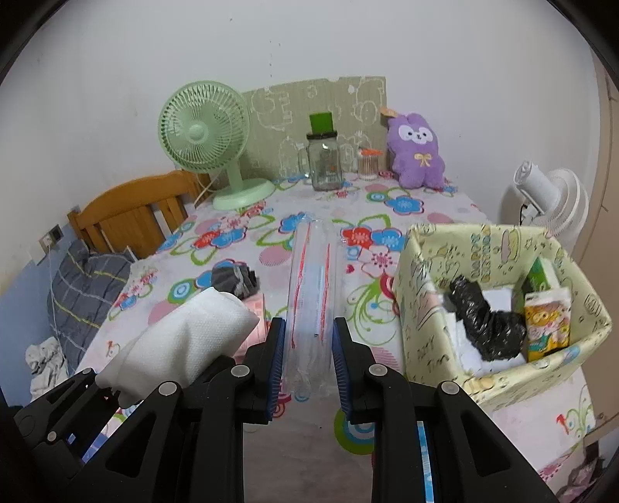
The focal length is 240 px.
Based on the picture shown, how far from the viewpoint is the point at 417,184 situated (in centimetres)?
49.1

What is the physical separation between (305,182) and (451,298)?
1.656 feet

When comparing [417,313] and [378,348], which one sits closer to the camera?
[417,313]

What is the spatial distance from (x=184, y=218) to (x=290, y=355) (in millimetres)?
811

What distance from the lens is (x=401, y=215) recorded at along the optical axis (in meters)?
0.41

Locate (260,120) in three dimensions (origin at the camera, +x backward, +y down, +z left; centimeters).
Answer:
(-57.1, -40.4, 13.1)

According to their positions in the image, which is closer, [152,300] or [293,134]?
[152,300]

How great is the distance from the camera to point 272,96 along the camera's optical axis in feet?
1.72

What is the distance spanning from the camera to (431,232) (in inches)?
7.72

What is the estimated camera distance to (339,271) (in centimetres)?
13.3

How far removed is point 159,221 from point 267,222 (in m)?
0.61

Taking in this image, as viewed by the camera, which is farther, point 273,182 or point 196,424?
point 273,182

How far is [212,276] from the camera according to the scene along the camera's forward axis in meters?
0.29

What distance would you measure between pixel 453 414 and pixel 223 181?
78.1 centimetres

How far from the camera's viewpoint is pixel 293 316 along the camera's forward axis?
118 millimetres

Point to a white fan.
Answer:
(549, 201)

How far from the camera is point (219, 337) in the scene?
10.8cm

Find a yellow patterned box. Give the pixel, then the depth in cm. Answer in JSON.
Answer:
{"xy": [433, 321], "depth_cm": 12.7}

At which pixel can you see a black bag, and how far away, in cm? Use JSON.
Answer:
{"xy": [483, 321], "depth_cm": 17.9}

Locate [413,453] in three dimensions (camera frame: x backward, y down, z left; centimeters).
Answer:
(-4.1, 4.7, -2.6)
